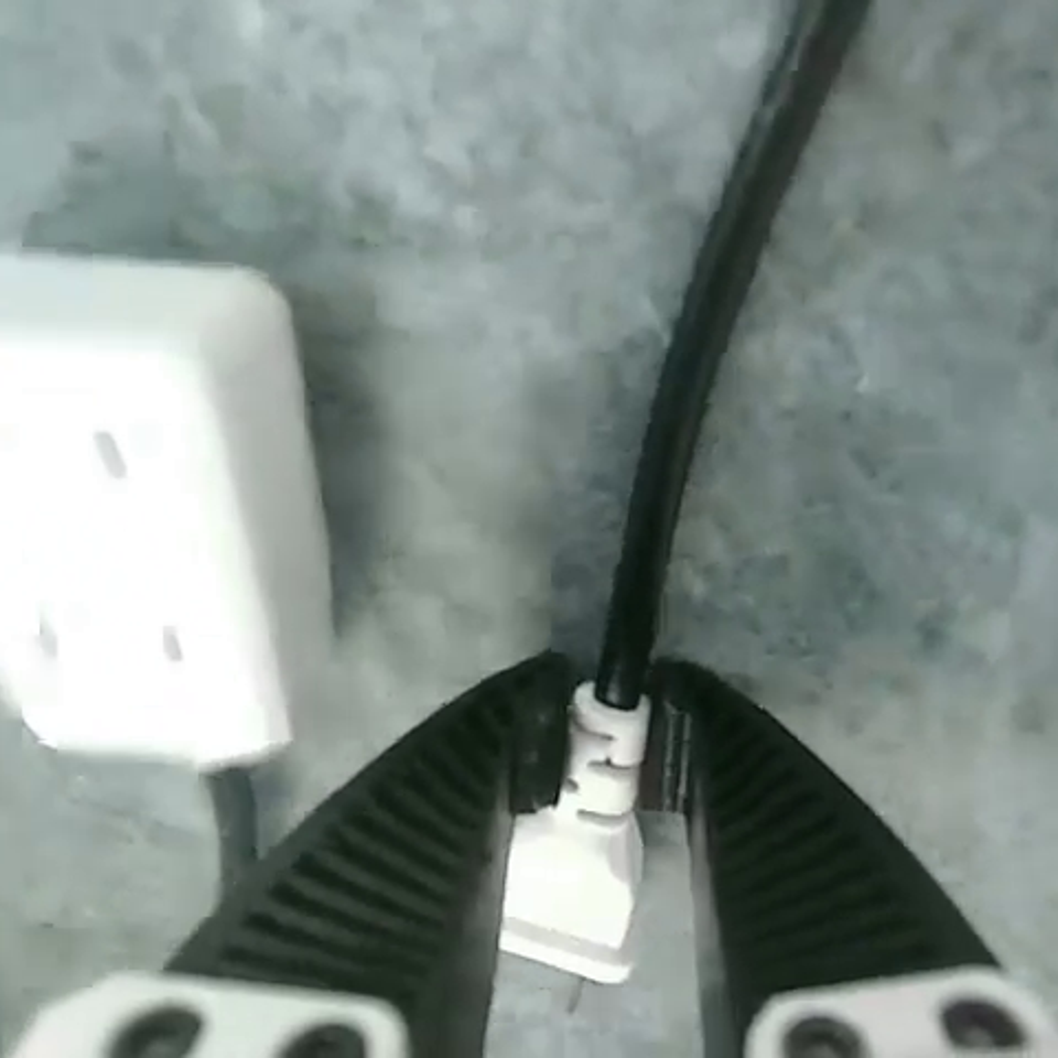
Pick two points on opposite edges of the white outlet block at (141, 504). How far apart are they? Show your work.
Physical size ≈ 5.3 cm
Endpoints: (141, 263), (141, 754)
Size in the image = 754 − 263 = 491 px
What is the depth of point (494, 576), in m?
0.124
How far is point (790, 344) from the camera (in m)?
0.107
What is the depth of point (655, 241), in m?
0.102
